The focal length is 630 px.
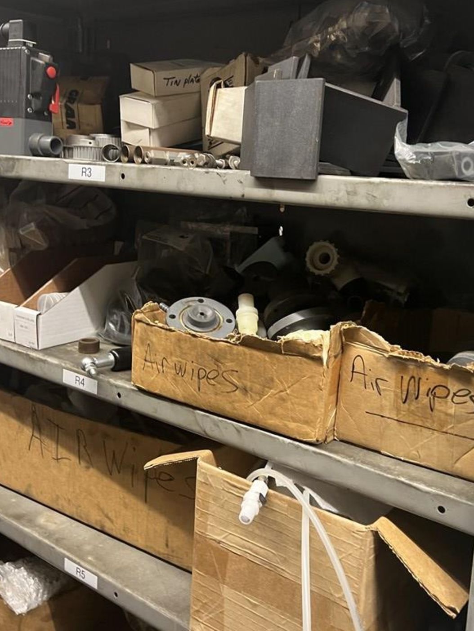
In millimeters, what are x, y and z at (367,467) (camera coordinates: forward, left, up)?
(792, -163, -189)

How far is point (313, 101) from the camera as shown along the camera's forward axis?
0.74m

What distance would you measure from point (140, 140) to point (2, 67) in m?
0.32

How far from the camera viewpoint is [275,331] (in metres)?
0.93

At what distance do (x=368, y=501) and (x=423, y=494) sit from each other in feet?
0.65

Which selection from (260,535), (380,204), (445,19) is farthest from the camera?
(445,19)

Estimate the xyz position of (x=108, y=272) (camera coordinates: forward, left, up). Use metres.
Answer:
(1.26, 0.26, 0.09)

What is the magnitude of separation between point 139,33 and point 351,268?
862 mm

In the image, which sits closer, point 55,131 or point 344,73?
point 344,73

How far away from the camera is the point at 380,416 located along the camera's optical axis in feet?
2.67

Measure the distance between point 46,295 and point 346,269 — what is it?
0.58 meters

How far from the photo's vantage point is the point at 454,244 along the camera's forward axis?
113 cm

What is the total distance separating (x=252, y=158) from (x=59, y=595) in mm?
1080

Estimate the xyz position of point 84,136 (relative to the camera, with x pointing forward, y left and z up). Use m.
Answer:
(1.20, 0.29, 0.35)

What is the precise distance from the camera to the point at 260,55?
1311 mm

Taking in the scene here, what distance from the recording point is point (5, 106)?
1.16 meters

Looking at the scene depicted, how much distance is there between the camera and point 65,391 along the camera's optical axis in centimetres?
147

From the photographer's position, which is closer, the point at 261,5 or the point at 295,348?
the point at 295,348

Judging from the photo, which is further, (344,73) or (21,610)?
(21,610)

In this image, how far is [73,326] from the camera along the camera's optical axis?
1245 millimetres

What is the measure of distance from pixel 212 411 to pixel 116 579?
41 centimetres

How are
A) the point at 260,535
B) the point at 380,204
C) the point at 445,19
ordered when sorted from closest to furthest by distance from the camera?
the point at 380,204 → the point at 260,535 → the point at 445,19

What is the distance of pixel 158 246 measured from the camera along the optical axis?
1277 mm
